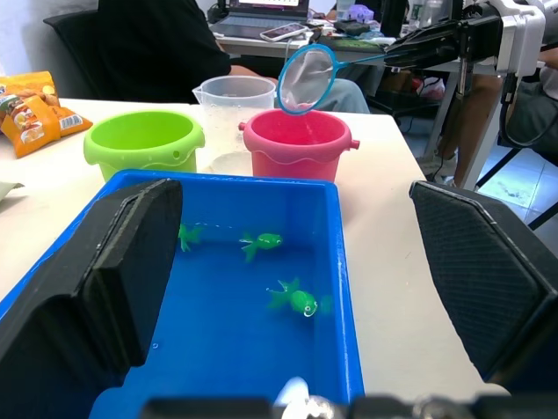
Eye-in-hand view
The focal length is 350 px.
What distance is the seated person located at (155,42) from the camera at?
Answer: 847 millimetres
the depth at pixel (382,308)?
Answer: 270 millimetres
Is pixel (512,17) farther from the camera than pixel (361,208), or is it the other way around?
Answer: pixel (361,208)
